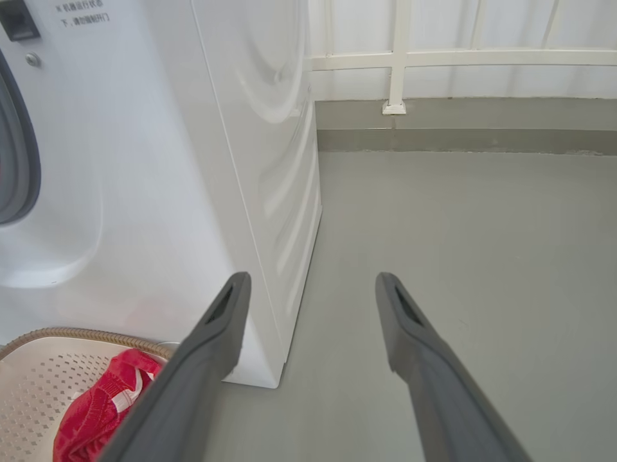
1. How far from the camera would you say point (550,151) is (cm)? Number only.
84.7
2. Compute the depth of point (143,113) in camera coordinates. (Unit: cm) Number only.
17.0
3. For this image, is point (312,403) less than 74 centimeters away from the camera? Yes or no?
yes
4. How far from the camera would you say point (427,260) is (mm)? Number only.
600
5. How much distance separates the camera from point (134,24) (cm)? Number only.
14.0
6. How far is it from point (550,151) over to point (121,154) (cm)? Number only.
102.9
